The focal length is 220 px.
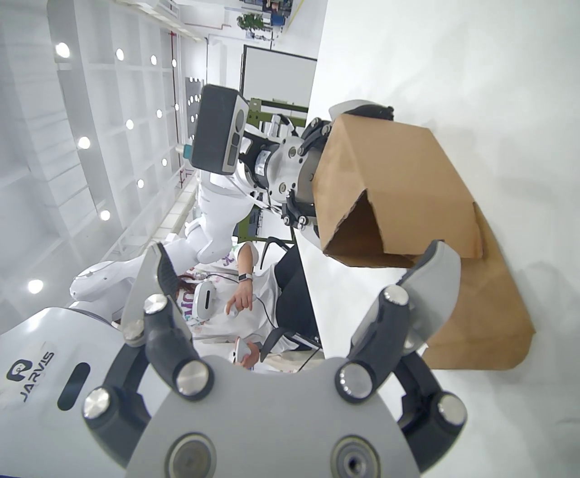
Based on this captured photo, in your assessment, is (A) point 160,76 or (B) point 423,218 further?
(A) point 160,76

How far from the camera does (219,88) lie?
0.164 metres

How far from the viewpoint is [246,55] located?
131.9 cm

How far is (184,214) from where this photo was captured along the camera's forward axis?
611.8 cm

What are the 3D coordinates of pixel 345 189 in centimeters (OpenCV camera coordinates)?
(3.9, -2.4, 14.5)

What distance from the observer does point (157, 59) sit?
16.637 feet

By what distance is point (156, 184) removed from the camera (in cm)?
591.9

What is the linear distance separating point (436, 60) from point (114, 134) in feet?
19.470

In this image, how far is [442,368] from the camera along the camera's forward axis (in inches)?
5.42

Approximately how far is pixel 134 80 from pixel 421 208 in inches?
258.11

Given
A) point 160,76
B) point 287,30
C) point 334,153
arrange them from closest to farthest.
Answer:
1. point 334,153
2. point 287,30
3. point 160,76

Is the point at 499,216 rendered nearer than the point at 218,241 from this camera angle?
Yes

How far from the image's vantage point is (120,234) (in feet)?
15.780

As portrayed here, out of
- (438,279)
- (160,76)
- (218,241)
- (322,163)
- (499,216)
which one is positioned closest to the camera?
(438,279)

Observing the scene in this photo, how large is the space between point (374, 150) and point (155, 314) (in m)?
0.150

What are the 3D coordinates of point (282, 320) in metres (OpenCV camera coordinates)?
(-0.019, 0.372, 0.837)

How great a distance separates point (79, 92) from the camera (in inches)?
142.94

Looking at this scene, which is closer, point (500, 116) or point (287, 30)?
point (500, 116)

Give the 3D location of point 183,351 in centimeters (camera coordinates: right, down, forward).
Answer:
(-3.2, 3.8, 6.4)

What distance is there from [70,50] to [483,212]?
19.418ft

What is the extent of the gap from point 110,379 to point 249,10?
5.748m

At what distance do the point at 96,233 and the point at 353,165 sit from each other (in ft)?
19.102

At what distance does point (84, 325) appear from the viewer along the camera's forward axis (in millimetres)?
363
